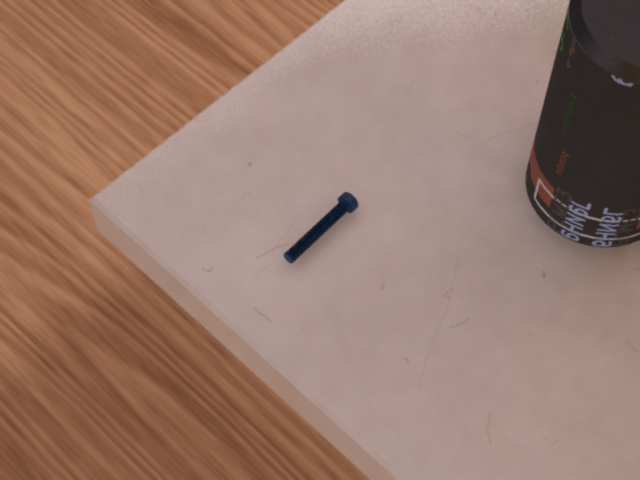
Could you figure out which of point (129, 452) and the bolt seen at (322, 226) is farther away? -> Point (129, 452)
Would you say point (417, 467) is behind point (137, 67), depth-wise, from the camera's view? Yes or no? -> No
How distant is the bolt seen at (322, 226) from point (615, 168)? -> About 131 mm
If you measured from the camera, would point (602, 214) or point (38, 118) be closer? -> Point (602, 214)
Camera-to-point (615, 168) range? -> About 495 mm
